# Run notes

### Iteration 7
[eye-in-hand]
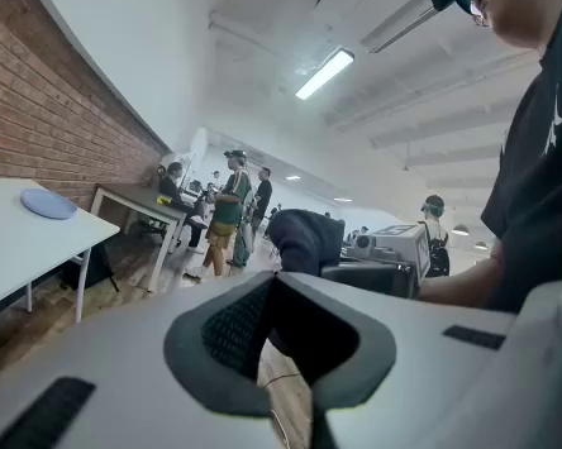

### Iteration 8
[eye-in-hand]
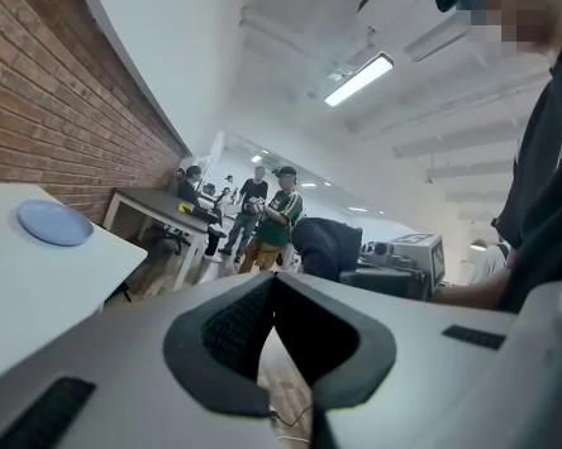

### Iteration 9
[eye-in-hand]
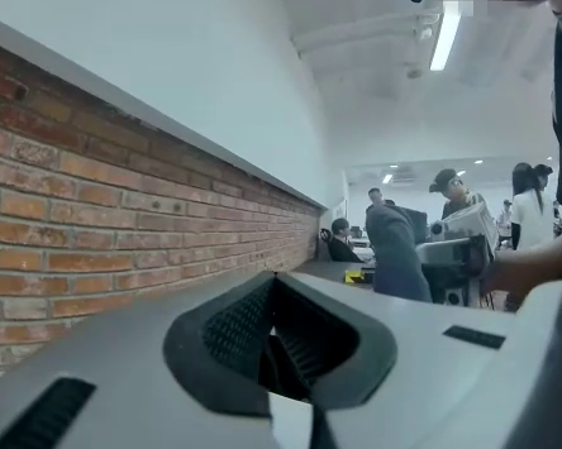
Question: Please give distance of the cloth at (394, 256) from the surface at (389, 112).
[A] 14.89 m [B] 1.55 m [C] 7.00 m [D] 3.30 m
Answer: D

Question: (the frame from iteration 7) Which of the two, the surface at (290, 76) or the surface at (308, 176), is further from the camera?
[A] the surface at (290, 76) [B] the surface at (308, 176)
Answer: B

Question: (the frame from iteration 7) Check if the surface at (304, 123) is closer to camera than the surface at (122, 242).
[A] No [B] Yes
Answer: A

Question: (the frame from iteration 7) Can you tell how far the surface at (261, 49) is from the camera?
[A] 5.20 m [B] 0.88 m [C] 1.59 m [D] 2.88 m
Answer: C

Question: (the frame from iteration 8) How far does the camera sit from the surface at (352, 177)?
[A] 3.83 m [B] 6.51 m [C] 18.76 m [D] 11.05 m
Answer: A

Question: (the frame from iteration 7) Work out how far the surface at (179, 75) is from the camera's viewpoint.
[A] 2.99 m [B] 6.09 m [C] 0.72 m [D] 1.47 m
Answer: D

